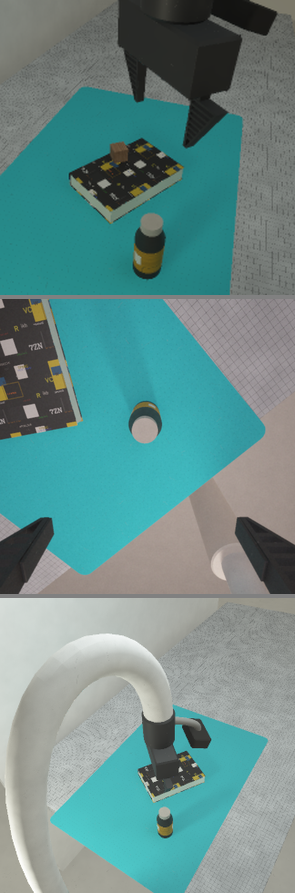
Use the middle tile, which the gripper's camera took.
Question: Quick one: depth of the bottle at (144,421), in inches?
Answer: Approximately 10.2 inches

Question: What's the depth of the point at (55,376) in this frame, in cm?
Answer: Approximately 31.3 centimeters

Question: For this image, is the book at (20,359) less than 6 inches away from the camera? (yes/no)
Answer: No

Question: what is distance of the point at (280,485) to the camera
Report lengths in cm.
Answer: Approximately 133.2 centimeters

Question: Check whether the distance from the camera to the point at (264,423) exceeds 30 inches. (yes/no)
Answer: Yes

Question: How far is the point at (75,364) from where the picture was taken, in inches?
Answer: Approximately 13.3 inches

